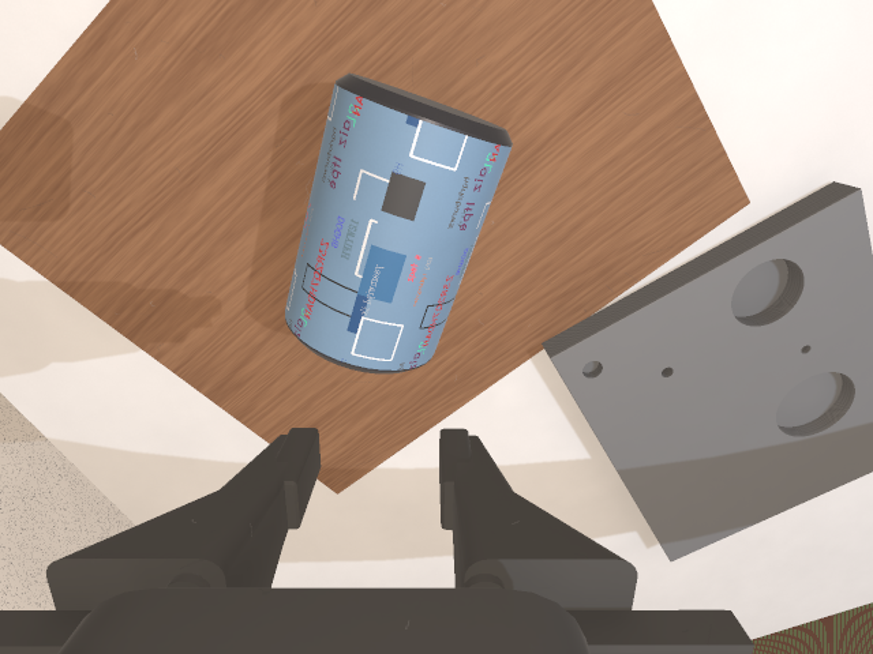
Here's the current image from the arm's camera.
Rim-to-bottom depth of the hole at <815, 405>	10 mm
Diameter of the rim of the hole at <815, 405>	51 mm
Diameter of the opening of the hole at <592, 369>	12 mm
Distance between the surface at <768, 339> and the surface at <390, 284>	235 mm
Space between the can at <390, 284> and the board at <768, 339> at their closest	73 mm
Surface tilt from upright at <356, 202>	60°
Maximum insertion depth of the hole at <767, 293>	13 mm
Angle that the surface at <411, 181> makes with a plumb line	88°
